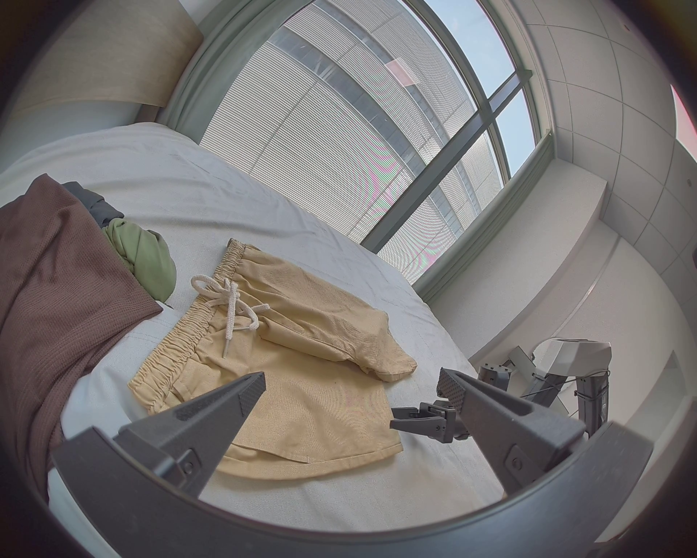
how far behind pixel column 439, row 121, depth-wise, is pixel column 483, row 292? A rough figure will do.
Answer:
~64 cm.
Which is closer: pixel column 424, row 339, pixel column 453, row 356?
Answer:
Pixel column 424, row 339.
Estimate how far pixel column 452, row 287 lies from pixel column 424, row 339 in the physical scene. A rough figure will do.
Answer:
~158 cm.
